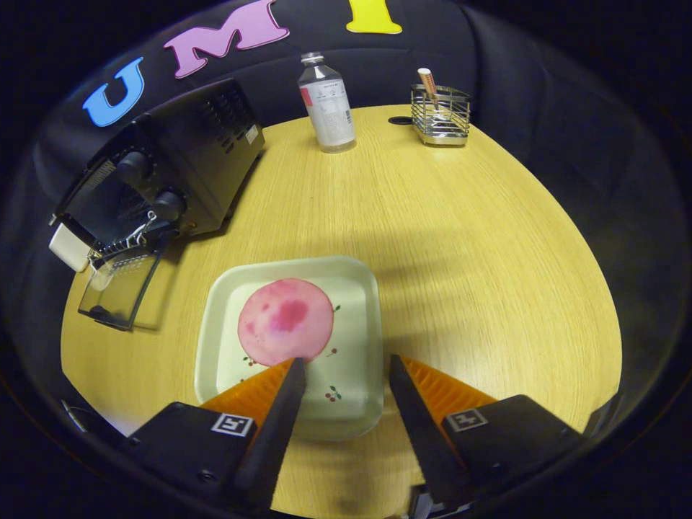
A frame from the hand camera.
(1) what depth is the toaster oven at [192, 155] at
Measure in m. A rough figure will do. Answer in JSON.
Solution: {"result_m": 0.19}
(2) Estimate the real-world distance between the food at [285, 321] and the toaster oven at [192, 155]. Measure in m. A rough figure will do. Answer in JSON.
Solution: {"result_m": 0.22}
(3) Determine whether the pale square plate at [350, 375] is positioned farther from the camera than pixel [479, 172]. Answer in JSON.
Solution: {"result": false}
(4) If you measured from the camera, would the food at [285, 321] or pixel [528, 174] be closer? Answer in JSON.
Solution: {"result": "food at [285, 321]"}
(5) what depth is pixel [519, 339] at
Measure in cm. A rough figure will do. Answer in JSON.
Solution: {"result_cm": 14}
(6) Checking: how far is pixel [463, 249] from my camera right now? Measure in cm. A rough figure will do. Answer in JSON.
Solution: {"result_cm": 19}
